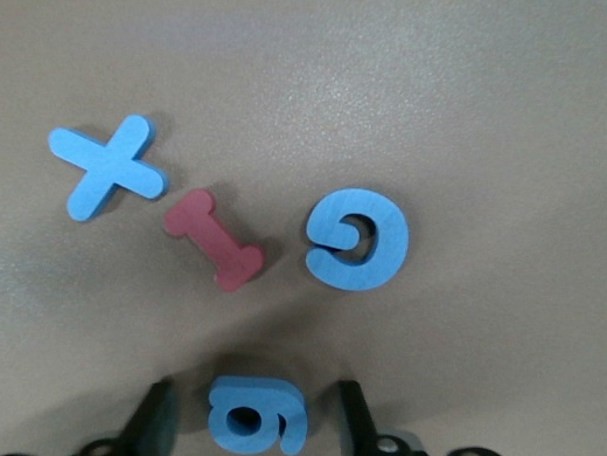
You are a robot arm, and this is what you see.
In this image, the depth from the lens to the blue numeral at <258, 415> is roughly 151 mm.
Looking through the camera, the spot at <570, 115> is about 140 mm away.
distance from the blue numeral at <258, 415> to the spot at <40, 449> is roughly 77 mm
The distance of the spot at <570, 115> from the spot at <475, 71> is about 32 mm.
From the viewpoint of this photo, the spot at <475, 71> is 138 mm away.
